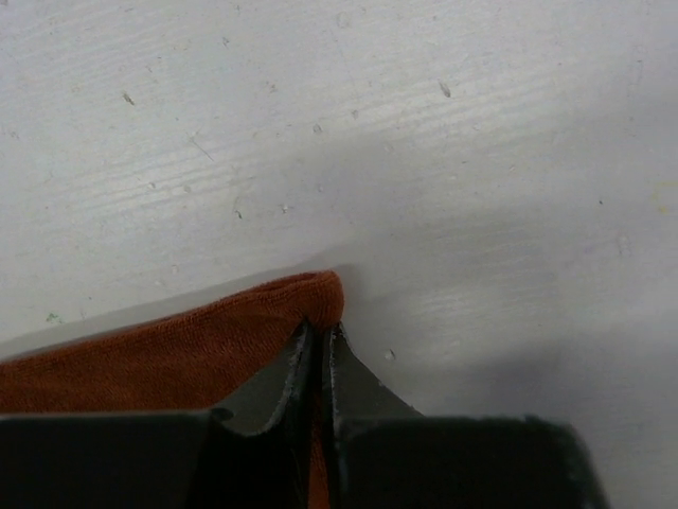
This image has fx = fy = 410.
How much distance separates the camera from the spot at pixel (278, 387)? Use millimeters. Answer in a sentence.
The spot at pixel (278, 387) sits 87 mm from the camera.
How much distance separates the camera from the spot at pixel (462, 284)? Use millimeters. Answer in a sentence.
The spot at pixel (462, 284) sits 148 mm from the camera.
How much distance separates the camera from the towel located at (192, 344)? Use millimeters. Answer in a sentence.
The towel located at (192, 344) sits 155 mm from the camera.
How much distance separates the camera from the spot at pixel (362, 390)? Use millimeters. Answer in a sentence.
The spot at pixel (362, 390) sits 85 mm from the camera.
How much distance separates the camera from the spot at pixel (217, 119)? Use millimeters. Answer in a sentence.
The spot at pixel (217, 119) sits 140 mm from the camera.
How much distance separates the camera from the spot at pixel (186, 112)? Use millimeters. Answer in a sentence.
The spot at pixel (186, 112) sits 141 mm from the camera.
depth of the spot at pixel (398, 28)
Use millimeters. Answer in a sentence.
The estimated depth of the spot at pixel (398, 28) from the camera is 131 mm.
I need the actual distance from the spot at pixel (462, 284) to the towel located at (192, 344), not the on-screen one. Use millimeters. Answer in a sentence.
Measured in 3D, the distance from the spot at pixel (462, 284) to the towel located at (192, 344) is 103 mm.
